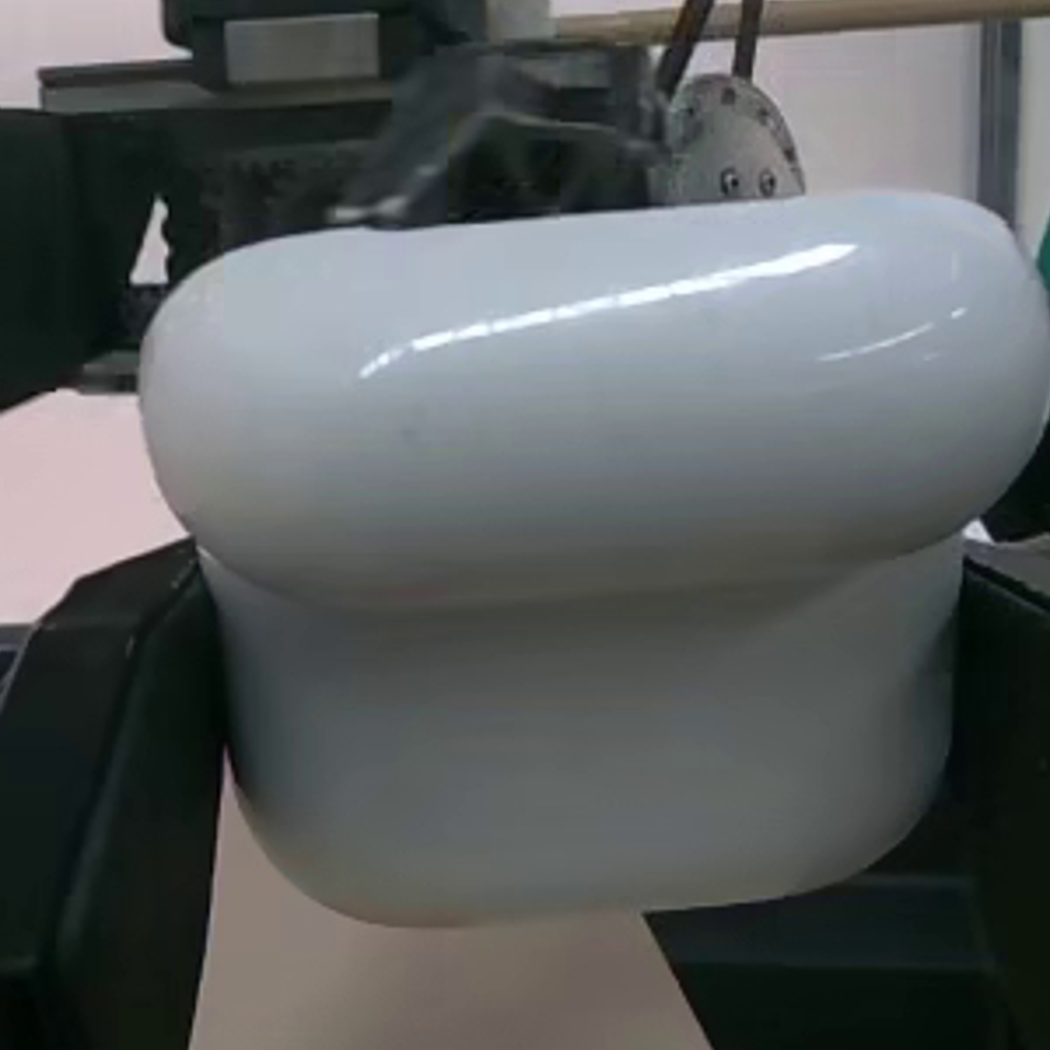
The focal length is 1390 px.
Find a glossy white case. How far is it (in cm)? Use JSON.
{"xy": [575, 512], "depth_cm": 7.6}
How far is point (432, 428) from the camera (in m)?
0.074
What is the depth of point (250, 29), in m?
0.156
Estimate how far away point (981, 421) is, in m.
0.075
